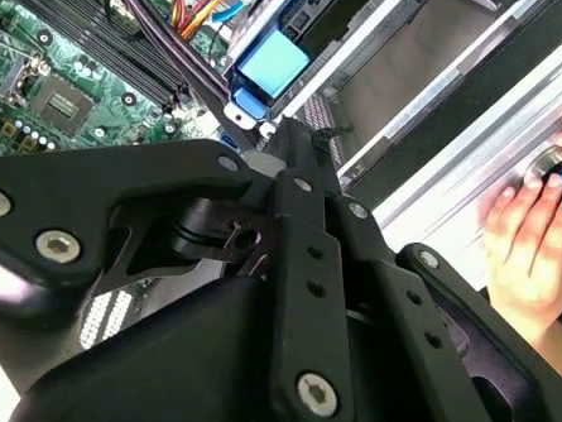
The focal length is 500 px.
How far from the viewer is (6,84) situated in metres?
0.37

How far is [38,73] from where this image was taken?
14.54 inches

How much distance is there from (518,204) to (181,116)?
0.981ft

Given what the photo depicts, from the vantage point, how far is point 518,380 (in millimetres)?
99

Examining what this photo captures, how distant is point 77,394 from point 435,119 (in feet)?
0.69

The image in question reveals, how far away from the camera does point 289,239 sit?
0.09m

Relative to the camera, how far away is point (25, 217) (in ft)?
0.23

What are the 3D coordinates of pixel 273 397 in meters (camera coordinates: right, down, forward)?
(-0.001, 0.024, 0.064)

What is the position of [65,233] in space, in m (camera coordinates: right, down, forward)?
(-0.032, 0.003, 0.073)

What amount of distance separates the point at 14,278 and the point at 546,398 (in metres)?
0.09

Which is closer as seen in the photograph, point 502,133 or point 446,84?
point 446,84

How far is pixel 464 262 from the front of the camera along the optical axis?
510 millimetres

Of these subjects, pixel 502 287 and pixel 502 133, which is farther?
pixel 502 287

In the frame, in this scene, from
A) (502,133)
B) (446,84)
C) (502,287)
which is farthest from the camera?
(502,287)

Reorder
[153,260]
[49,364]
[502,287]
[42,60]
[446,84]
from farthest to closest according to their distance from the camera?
[502,287] → [42,60] → [446,84] → [153,260] → [49,364]

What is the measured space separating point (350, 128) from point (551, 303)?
264 millimetres

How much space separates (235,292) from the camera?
86 mm

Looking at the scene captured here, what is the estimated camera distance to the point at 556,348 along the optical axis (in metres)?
0.49

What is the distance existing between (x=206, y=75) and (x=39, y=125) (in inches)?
6.87

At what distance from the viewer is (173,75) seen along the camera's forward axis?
0.37m

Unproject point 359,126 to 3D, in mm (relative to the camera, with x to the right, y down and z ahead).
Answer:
(51, -55, 328)

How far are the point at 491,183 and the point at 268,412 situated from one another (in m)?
0.44

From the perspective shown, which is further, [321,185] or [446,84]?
[446,84]
